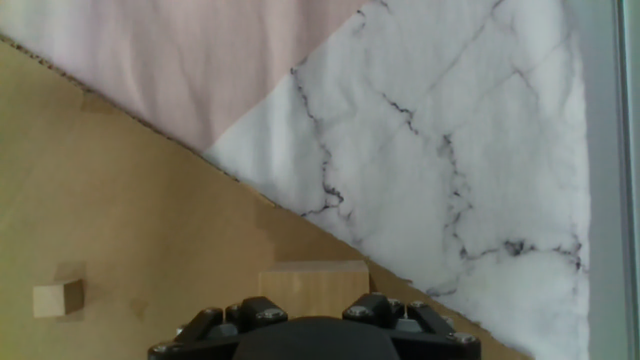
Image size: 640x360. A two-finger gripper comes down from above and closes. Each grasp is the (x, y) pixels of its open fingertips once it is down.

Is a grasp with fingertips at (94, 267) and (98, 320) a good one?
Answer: No

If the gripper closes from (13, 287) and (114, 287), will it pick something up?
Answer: Yes

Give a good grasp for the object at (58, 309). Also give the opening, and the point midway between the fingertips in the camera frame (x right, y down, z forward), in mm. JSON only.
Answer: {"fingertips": [[31, 297], [95, 294]], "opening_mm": 43, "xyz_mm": [-170, 79, 297]}

